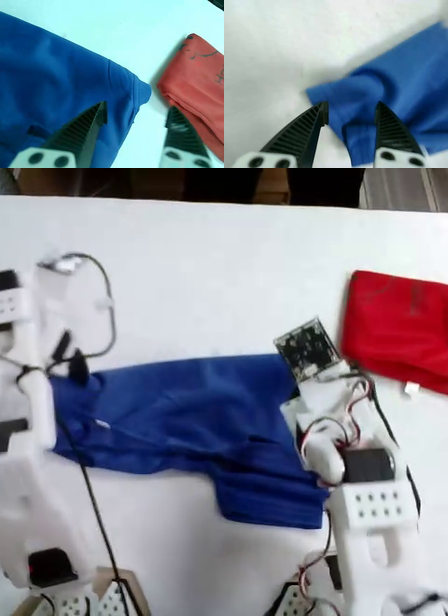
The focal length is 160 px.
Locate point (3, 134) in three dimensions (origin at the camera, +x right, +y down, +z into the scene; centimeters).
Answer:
(-12.0, 5.3, 16.8)

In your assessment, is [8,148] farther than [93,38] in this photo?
No

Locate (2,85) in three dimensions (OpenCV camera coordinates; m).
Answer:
(-0.126, 0.002, 0.175)

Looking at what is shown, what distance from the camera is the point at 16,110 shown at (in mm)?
175

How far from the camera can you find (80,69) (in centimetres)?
19.9

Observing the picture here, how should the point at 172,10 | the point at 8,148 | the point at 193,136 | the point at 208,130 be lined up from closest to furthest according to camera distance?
the point at 193,136 → the point at 8,148 → the point at 208,130 → the point at 172,10

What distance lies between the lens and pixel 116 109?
8.10 inches

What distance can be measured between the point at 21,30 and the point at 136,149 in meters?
0.21

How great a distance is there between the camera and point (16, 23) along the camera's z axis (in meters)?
0.20

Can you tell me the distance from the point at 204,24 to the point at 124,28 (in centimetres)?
16.9

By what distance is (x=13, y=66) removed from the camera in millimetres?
180

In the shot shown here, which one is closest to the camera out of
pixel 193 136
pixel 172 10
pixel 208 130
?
pixel 193 136

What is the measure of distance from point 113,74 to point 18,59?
112mm

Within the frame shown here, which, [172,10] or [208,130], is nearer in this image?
[208,130]

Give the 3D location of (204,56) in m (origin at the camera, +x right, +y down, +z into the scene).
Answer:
(0.146, -0.046, 0.263)

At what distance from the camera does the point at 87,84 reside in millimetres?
197

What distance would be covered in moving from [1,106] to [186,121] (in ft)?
0.60

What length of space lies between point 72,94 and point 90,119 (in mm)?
87

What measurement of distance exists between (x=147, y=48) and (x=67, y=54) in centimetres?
13.0

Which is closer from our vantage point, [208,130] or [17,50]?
[17,50]

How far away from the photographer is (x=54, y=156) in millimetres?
71

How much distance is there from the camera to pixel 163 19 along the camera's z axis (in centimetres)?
28.5

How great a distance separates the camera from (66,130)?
95 millimetres
